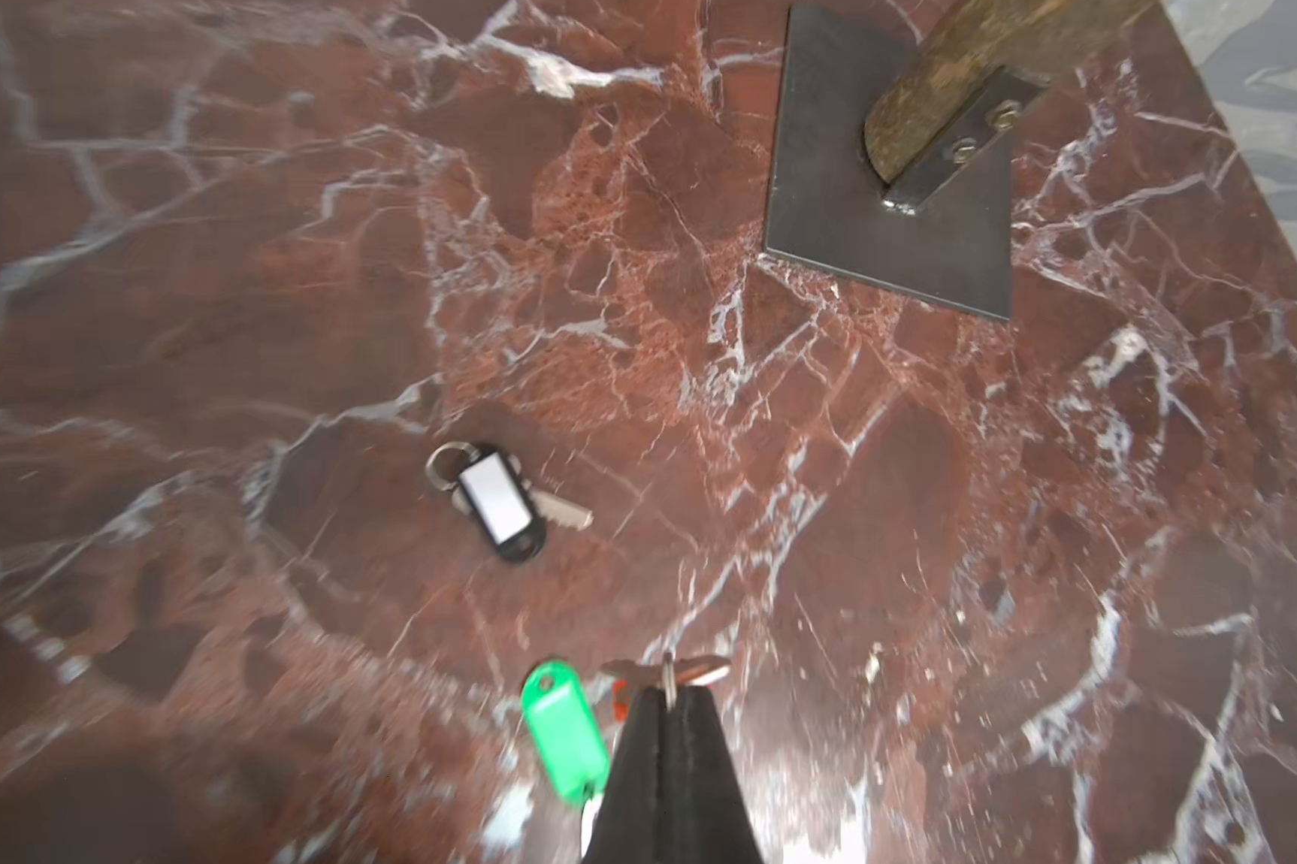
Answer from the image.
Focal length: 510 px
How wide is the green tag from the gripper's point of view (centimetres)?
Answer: 2.2 cm
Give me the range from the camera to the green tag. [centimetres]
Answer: 19.2 cm
